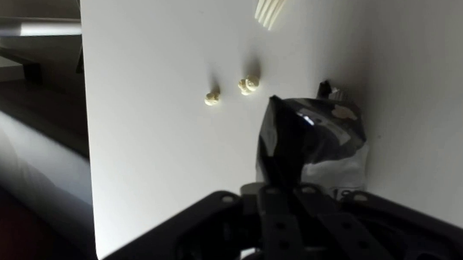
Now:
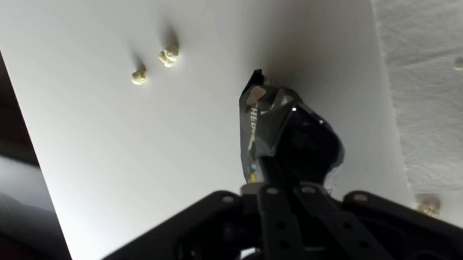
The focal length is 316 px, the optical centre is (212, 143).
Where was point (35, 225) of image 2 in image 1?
[63, 209]
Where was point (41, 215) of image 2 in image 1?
[71, 201]
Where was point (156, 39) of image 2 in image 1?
[239, 67]
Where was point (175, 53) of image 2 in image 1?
[256, 83]
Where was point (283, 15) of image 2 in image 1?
[379, 70]
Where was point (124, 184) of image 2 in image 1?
[169, 195]
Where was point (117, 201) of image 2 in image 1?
[157, 210]
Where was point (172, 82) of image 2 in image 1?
[244, 110]
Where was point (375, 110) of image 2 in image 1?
[459, 184]
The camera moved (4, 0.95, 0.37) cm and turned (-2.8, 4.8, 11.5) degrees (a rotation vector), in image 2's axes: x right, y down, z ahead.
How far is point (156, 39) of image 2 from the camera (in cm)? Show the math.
Same point in image 1: (239, 67)
Lens distortion: small
Without the rotation = (239, 67) rotated by (2.8, -4.8, -11.5) degrees = (195, 49)
Disparity in x = 195 − 156 = 39 px
Pixels from centre = 195 − 212 = -17 px
Depth = (focal length × move right − pixels from centre × move ahead) ÷ disparity = (316 × 4 − (-17) × 0.37) ÷ 39 = (1264 − (-6.29)) ÷ 39 = 1270.29 ÷ 39 = 32.6 cm
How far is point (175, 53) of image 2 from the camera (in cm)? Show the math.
Same point in image 1: (256, 83)
Lens distortion: small
Without the rotation = (256, 83) rotated by (2.8, -4.8, -11.5) degrees = (215, 62)
Disparity in x = 215 − 175 = 40 px
Pixels from centre = 215 − 212 = 3 px
Depth = (focal length × move right − pixels from centre × move ahead) ÷ disparity = (316 × 4 − 3 × 0.37) ÷ 40 = (1264 − 1.11) ÷ 40 = 1262.89 ÷ 40 = 31.6 cm
